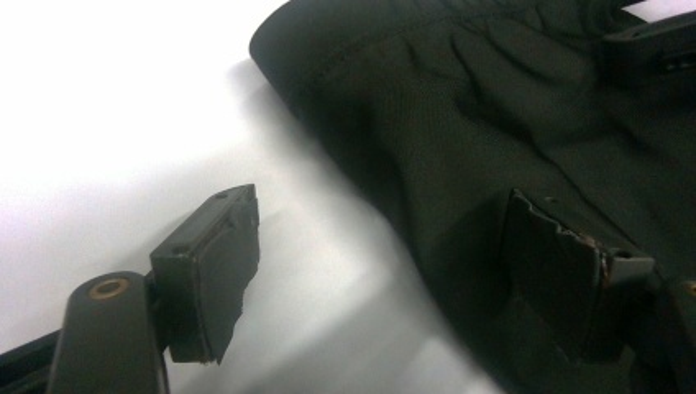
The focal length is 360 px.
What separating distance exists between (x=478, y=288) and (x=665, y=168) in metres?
0.098

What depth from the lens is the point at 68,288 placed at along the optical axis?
3.51 inches

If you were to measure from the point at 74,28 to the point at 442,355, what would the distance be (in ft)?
0.527

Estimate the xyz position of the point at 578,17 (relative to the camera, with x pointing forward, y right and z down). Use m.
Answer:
(0.162, 0.106, -0.083)

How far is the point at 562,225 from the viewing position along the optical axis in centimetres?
7.5

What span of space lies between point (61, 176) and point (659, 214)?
0.608ft

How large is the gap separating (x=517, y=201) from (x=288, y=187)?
6.6 cm

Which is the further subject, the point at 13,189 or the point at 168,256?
the point at 13,189

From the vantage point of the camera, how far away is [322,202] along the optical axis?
11.2cm

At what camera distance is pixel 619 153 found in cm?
13.0

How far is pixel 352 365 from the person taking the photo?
94mm

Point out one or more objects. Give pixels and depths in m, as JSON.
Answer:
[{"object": "white sheet", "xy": [99, 123], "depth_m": 0.110}, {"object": "garment", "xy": [460, 105], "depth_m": 0.116}]

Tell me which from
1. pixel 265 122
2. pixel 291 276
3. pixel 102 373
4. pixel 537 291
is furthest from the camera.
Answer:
pixel 265 122

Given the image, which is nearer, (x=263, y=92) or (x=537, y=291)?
(x=537, y=291)

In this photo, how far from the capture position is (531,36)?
0.149 metres

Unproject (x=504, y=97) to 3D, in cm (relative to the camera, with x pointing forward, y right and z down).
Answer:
(12.1, 5.3, -3.4)

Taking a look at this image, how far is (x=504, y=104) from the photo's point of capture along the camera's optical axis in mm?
120

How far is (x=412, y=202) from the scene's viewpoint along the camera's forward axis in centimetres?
9.4
